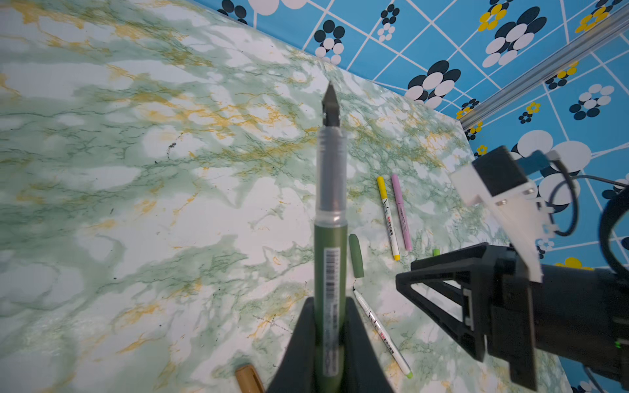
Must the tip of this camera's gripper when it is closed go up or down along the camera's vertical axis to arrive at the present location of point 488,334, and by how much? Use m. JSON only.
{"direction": "down", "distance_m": 0.048}

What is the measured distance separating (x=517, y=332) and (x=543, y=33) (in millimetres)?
720

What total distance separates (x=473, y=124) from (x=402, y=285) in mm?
741

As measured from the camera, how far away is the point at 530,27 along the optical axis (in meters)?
0.524

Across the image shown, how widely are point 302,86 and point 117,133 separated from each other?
278 mm

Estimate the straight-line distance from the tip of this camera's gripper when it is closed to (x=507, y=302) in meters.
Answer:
0.130

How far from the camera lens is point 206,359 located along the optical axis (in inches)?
7.99

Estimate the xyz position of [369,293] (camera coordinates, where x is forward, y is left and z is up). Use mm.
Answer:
(318, -60, -151)

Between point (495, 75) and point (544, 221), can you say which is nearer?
point (544, 221)

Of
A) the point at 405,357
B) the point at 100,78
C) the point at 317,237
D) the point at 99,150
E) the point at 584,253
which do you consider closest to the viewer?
the point at 317,237

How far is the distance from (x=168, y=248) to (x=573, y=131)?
887 millimetres

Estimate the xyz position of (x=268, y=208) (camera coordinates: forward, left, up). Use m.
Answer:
(0.289, 0.079, -0.032)

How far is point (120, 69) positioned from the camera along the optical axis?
0.261 metres

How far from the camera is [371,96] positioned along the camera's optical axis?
520 millimetres

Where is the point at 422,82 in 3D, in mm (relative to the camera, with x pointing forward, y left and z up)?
(622, -264, 261)

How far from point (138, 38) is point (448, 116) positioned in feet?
2.518

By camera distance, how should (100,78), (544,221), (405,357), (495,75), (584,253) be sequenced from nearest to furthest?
(544,221) < (100,78) < (405,357) < (584,253) < (495,75)

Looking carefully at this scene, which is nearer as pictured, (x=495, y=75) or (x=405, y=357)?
(x=405, y=357)

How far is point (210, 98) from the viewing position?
0.306 meters

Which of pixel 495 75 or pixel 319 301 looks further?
pixel 495 75

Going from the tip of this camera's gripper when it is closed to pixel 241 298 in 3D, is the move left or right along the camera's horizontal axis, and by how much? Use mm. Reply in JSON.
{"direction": "left", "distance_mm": 92}

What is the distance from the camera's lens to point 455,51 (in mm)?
550

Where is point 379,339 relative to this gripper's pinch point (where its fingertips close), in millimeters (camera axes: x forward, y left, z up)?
(204, -69, -149)

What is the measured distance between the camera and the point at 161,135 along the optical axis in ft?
0.841

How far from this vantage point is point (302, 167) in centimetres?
34.2

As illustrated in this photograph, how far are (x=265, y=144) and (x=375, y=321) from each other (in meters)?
0.278

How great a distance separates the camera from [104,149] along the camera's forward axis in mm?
224
